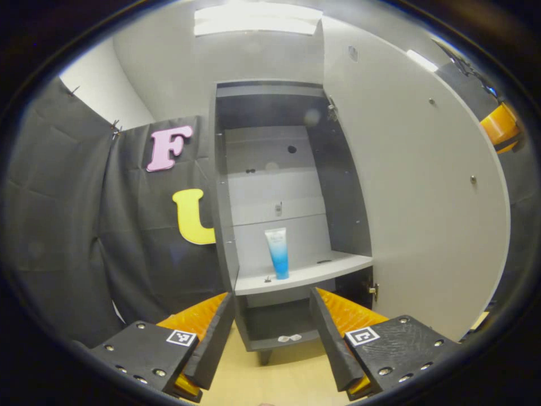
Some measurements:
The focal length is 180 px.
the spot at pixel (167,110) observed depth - 2168 millimeters
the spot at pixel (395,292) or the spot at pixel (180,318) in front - The spot at pixel (180,318)
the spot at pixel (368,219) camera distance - 426 millimeters
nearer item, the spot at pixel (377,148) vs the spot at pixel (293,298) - The spot at pixel (377,148)
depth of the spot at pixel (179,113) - 2347 millimeters
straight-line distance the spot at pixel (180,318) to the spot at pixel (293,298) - 643 millimeters
